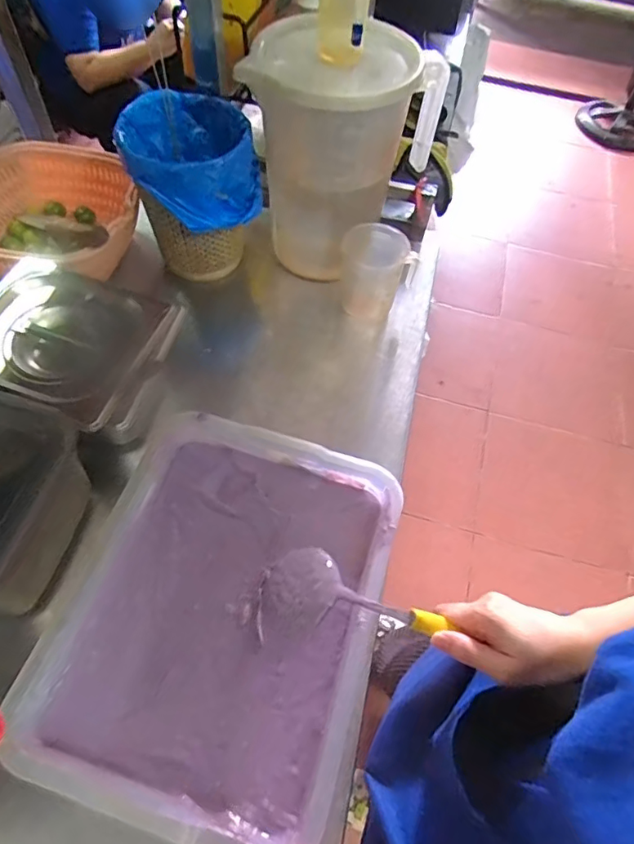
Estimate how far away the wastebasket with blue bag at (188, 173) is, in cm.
63.4
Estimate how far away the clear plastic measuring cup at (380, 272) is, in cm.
65.7
